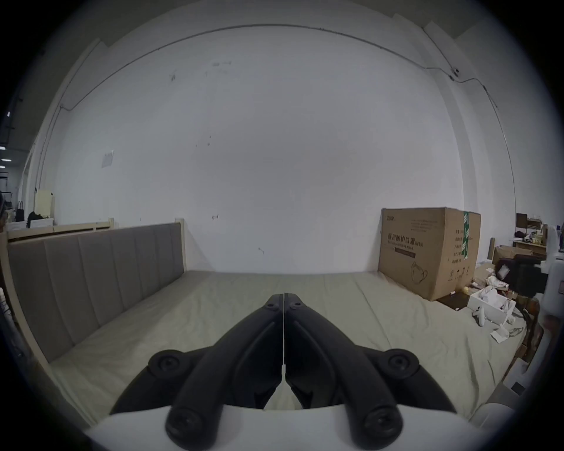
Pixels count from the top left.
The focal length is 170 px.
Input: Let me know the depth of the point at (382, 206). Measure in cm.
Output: The point at (382, 206) is at a depth of 116.0 cm.
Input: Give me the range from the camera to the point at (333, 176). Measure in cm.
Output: The depth of the point at (333, 176) is 112.8 cm.
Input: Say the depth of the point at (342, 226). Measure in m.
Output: The estimated depth of the point at (342, 226) from the camera is 1.159 m.
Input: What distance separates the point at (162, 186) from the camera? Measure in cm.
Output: Measured from the camera, the point at (162, 186) is 107.4 cm away.
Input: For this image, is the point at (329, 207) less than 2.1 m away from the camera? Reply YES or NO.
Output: YES
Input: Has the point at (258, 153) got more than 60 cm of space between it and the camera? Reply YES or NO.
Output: YES
